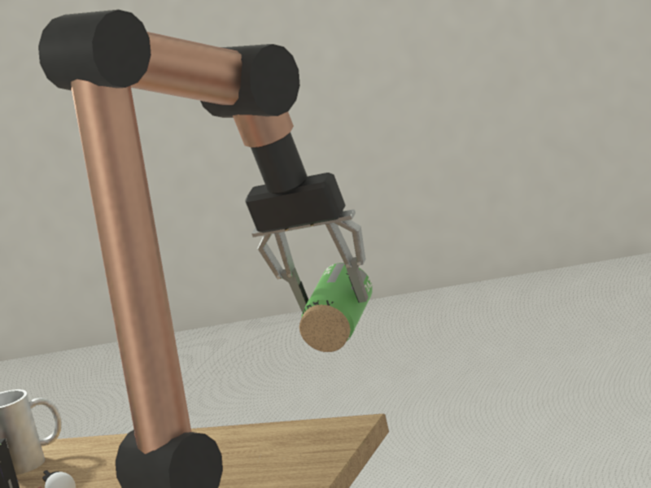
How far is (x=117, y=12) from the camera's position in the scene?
1.99 meters

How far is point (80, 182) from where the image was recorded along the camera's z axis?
602.2 centimetres

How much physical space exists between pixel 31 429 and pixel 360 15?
330.9 cm

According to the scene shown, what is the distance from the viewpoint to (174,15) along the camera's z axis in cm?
581.5

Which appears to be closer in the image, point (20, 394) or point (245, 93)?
point (245, 93)

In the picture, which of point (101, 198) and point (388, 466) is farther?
point (388, 466)

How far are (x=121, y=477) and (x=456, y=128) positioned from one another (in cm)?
378.7

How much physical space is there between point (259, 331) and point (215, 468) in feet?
12.57

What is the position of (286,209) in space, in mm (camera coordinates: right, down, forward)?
(-46, -41, 2242)

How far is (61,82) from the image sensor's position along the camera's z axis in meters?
2.03

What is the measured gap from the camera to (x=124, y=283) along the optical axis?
2045 mm

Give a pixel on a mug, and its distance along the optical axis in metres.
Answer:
(24, 429), 2.596 metres

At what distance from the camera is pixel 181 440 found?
2071mm

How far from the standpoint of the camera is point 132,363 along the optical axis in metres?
2.07

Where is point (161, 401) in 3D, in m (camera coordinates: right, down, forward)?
(-0.180, 0.173, 2.072)

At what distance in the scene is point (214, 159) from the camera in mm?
5935

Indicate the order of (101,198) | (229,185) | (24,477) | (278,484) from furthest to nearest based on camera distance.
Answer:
(229,185)
(24,477)
(278,484)
(101,198)

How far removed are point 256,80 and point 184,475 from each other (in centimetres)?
45.2
